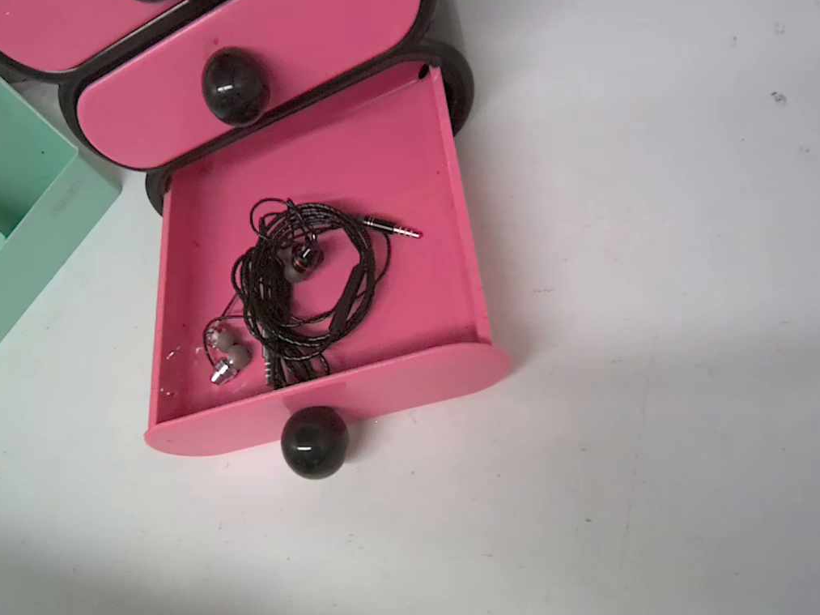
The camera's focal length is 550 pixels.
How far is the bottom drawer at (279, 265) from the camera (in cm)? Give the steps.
True size ≈ 17.1 cm
Edge pixels: (159, 294), (467, 221)
Size in the image = √((467 - 159)² + (294 - 221)²) = 317 px
Distance = focal length × true size / size in the image = 550 × 17.1 / 317 = 29.7 cm
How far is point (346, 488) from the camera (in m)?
0.258
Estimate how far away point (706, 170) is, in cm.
24.0
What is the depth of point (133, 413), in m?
0.339
